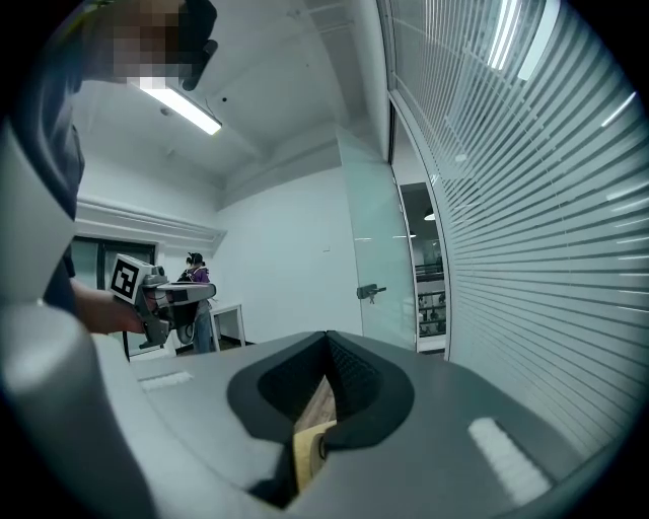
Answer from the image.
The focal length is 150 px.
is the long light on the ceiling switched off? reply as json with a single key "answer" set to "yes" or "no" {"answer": "no"}
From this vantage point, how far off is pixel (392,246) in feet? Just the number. 4.1
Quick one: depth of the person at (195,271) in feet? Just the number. 5.4
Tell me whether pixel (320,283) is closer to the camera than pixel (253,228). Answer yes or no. yes
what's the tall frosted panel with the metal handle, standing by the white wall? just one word door
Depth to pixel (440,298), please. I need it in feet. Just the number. 5.3
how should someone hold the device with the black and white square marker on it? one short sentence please hold it firmly by its body and keep your fingers off the marker so it stays visible.
